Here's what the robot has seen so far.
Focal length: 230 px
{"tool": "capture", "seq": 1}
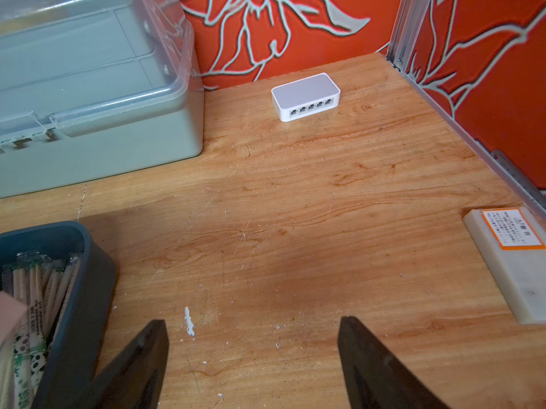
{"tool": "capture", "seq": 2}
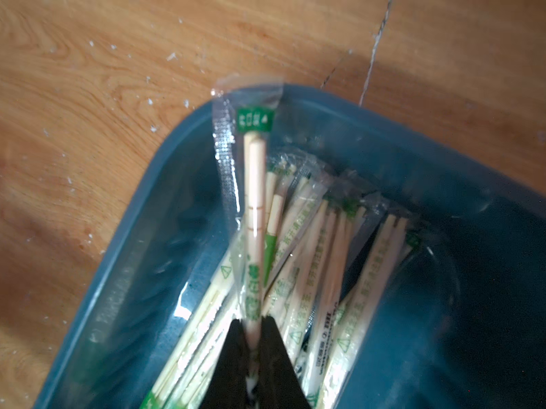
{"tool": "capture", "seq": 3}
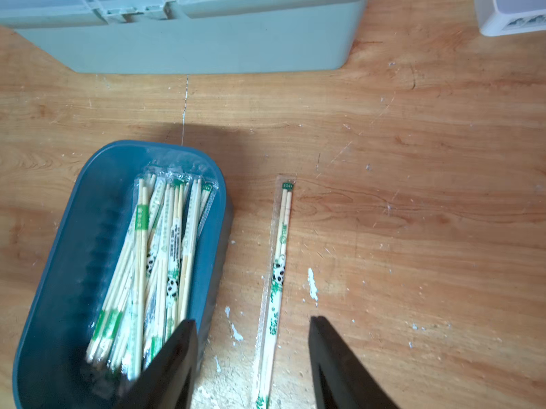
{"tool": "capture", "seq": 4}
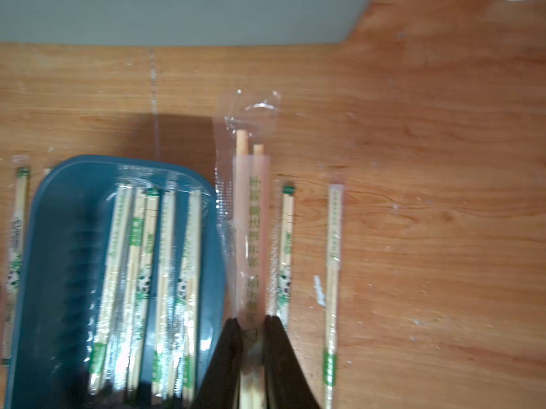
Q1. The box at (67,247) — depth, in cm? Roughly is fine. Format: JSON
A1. {"estimate_cm": 20}

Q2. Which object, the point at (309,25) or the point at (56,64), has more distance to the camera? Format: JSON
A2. {"estimate": "point at (56,64)"}

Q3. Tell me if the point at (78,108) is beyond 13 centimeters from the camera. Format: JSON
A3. {"estimate": true}

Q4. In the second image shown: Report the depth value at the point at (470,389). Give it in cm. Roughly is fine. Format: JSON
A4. {"estimate_cm": 11}

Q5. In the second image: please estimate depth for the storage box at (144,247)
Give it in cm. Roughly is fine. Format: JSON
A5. {"estimate_cm": 10}

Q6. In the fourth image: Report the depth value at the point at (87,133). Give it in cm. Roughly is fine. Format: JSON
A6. {"estimate_cm": 24}

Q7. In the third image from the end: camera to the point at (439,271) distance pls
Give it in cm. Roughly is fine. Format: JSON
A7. {"estimate_cm": 13}

